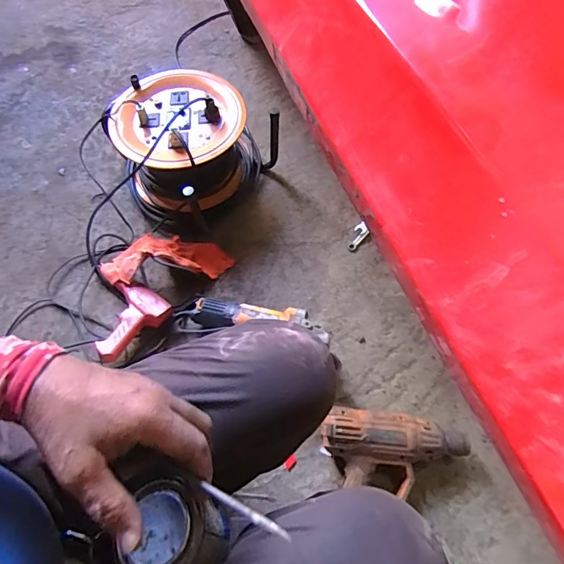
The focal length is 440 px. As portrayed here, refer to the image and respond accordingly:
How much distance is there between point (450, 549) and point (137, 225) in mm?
833

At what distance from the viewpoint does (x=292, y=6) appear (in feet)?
1.550

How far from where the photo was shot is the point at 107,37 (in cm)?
131.6

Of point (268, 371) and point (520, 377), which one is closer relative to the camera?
point (520, 377)

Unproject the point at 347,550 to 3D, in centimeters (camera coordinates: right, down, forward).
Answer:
(4.5, 19.1, 34.7)

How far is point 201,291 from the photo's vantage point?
36.04 inches

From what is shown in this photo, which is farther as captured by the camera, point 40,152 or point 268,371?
point 40,152

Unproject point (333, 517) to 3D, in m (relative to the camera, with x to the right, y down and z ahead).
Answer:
(0.038, 0.178, 0.366)

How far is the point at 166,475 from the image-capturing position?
14.57 inches

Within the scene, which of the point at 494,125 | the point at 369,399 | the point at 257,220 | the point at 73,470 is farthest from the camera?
the point at 257,220

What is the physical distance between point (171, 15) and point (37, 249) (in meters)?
0.974

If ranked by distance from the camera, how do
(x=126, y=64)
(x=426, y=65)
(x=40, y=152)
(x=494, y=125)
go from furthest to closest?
(x=126, y=64) > (x=40, y=152) > (x=426, y=65) > (x=494, y=125)

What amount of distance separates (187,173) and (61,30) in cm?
90.6

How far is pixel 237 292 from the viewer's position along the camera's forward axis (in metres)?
0.917

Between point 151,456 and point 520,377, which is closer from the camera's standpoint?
point 520,377

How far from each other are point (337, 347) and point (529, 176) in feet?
1.966

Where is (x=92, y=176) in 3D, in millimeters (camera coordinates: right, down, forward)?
(-485, -270, 1061)

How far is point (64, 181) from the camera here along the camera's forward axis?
1053mm

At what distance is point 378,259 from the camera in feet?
3.139

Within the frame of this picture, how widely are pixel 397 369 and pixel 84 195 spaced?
81.1 centimetres

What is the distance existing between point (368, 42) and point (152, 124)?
2.040 feet

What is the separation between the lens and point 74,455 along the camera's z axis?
0.942ft

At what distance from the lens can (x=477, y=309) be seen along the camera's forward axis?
1.123 feet
